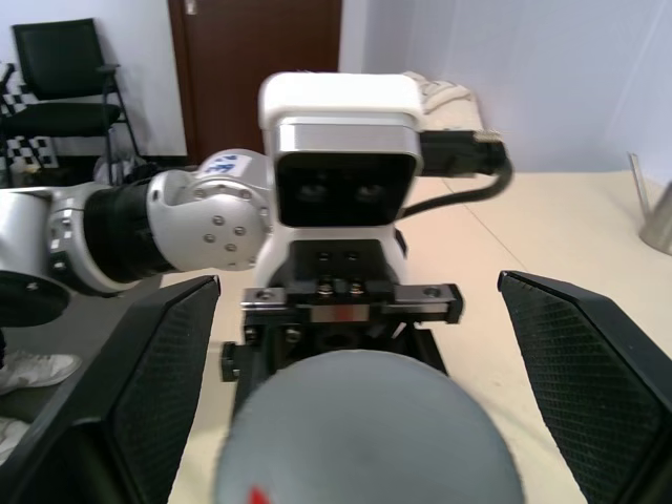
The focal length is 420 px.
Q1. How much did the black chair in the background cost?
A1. I can't tell from the photo what the chair cost.

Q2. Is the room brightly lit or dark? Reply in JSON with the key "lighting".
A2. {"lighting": "brightly lit"}

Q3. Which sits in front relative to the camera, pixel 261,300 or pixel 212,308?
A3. Pixel 212,308.

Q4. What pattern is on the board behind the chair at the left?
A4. It has a black-and-white checkered pattern.

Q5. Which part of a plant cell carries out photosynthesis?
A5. The chloroplast

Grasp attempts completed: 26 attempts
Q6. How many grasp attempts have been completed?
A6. 26 grasp attempts have been completed.

